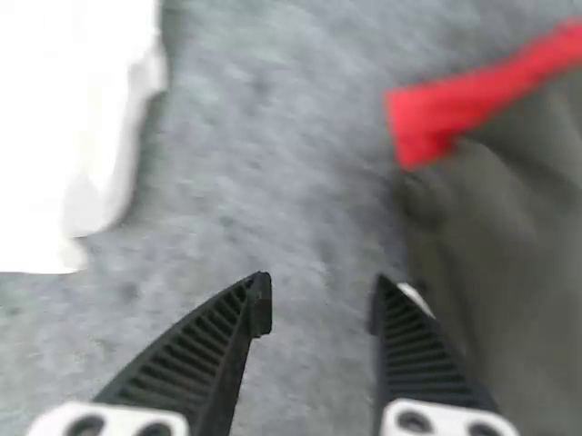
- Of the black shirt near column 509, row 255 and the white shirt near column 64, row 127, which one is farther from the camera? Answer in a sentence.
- Of the two, the white shirt near column 64, row 127 and the black shirt near column 509, row 255, the farther is the white shirt.
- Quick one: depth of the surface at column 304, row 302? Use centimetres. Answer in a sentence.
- Looking through the camera, the surface at column 304, row 302 is about 19.4 cm away.
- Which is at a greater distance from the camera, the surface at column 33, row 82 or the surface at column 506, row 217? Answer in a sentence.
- As for the surface at column 33, row 82 and the surface at column 506, row 217, the farther away is the surface at column 33, row 82.
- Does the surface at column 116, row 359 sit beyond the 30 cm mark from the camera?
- no
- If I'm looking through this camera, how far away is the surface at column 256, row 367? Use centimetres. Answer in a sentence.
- The camera depth at the surface at column 256, row 367 is 19.5 cm.
